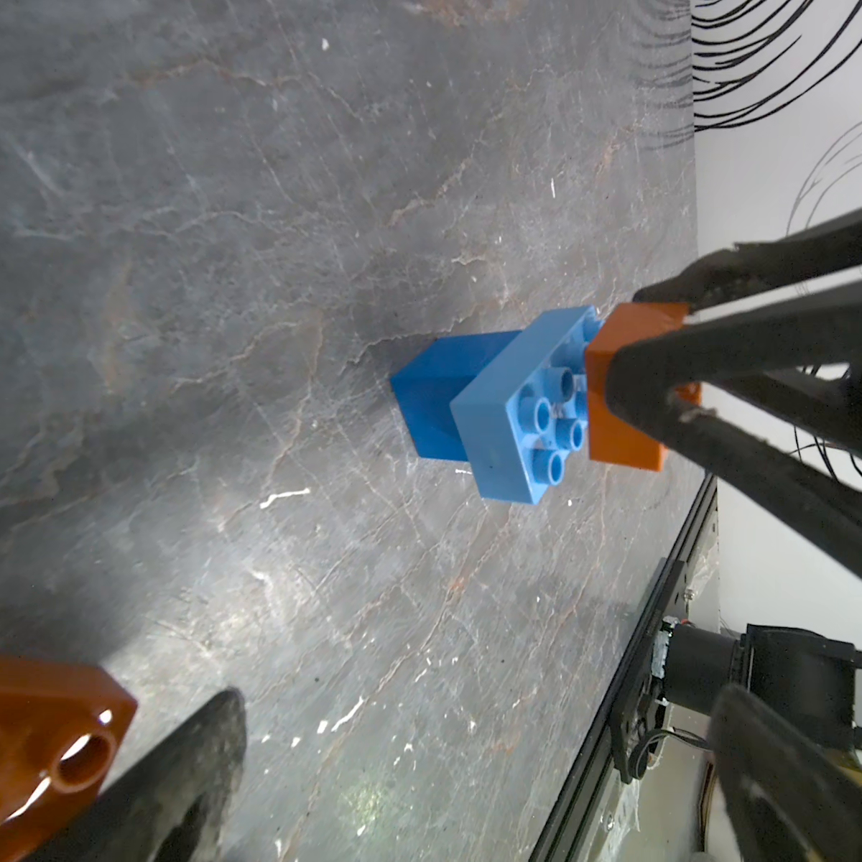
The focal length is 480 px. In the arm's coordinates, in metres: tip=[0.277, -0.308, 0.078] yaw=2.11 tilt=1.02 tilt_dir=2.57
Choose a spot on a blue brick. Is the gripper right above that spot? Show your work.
Blue brick: pixel (520, 414)
Spot straight below the gripper: (270, 618)
Offset right in the image ≈ 0.039 m
Offset up in the image ≈ 0.053 m
Image right, in the arm's axes = (cos(yaw), sin(yaw)) = (cos(2.11), sin(2.11)) = (-0.513, 0.858)
Image up, in the arm's axes = (-sin(yaw), cos(yaw)) = (-0.858, -0.513)
Move = offset right * image right + offset up * image up = 0.039 * (-0.513, 0.858) + 0.053 * (-0.858, -0.513) = (-0.065, 0.006) m
Target = tip + move = (0.277, -0.308) + (-0.065, 0.006) = (0.212, -0.302) m
Distance to move = sqrt((-0.065)^2 + 0.006^2) = 0.065 m
Lined up (within 0.02 m)? 0.065 >= 0.02, so no
